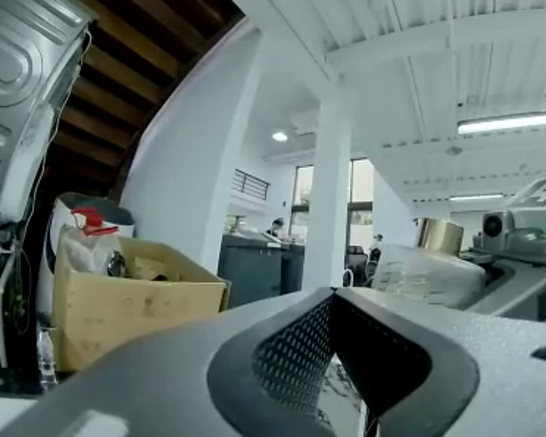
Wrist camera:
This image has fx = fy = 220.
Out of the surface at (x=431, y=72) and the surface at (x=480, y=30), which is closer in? The surface at (x=480, y=30).
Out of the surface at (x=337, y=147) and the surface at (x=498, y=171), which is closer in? The surface at (x=337, y=147).
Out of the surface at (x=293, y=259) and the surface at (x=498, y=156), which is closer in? The surface at (x=293, y=259).
